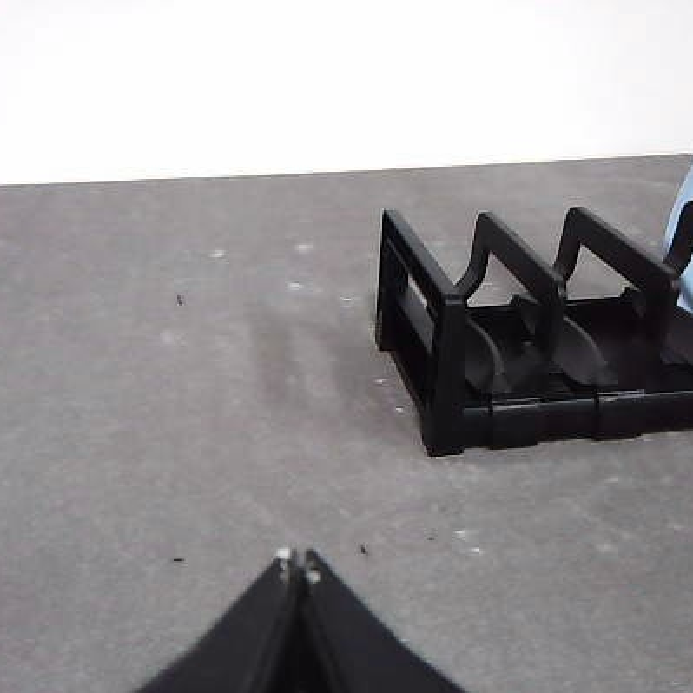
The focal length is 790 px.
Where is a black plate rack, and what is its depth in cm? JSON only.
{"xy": [541, 365], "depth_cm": 36.3}
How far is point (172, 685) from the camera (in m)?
0.087
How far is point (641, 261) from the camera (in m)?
0.364
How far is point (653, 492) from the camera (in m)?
0.342
